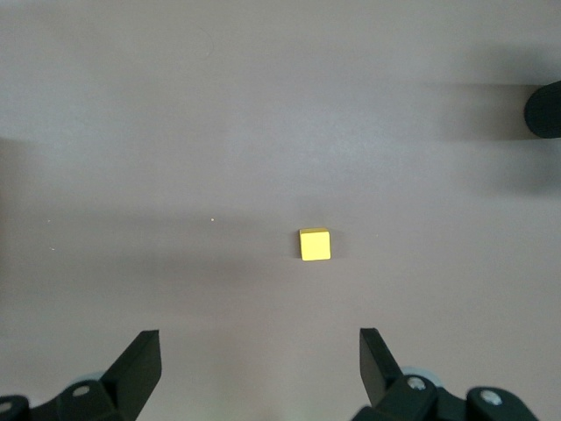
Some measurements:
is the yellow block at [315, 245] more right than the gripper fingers Yes.
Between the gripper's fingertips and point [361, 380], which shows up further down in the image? Point [361, 380].
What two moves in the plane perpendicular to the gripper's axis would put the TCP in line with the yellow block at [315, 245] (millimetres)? 72 mm right / 48 mm down.
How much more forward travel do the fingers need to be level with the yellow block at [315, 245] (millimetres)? Approximately 428 mm.
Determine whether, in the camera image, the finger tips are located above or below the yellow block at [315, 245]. Below.
